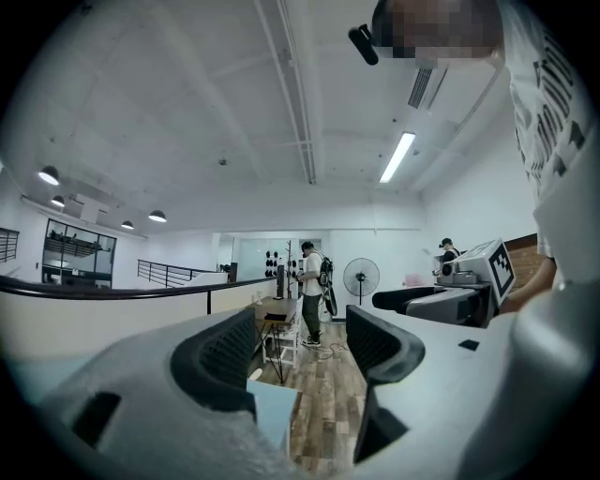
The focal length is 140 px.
From where this photo was taken, how far away is the fan? Round it. Spell it out. Two hundred sixty-six centimetres.
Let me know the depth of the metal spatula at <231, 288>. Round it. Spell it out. Metal spatula not visible.
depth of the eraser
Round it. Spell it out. Not found.
